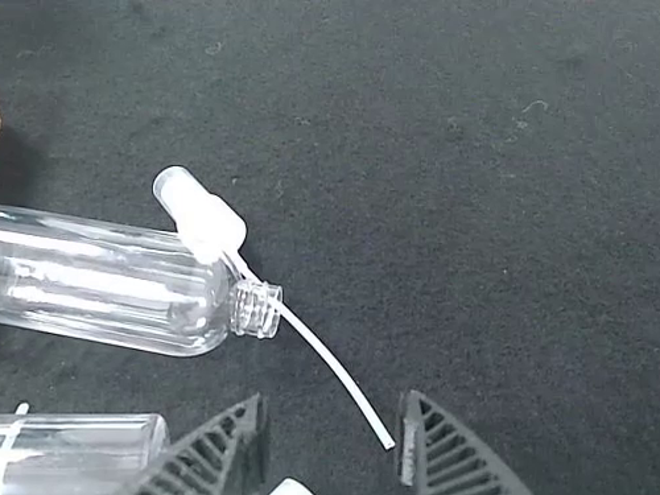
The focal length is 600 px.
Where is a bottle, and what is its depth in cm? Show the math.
Location: (81, 277)
Opposite edges: (99, 340), (121, 226)
Size in pixels = sqrt((121 - 99)^2 + (340 - 226)^2) = 116 px
Real size: about 4.1 cm
Depth = focal length * real size / size in pixels = 600 * 4.1 / 116 = 21.2 cm
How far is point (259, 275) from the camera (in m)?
0.236
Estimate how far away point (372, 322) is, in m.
0.224
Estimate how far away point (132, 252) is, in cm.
20.4
